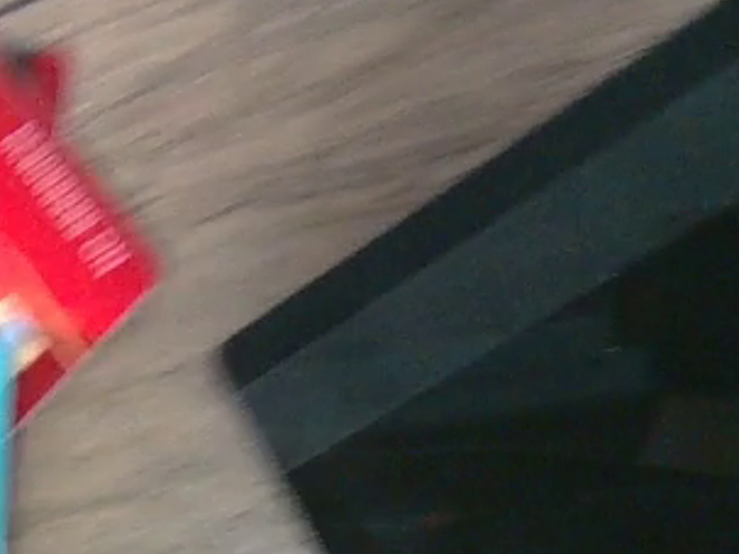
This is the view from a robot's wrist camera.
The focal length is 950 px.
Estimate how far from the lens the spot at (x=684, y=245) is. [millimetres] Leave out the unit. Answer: 111
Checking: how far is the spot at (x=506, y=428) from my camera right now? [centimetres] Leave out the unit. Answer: 11.7
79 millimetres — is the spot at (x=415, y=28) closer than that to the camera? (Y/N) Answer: N
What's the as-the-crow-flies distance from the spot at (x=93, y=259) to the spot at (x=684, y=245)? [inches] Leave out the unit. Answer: 3.1
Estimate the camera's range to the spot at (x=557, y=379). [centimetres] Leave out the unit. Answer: 11.6
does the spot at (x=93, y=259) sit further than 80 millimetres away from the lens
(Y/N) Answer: Y
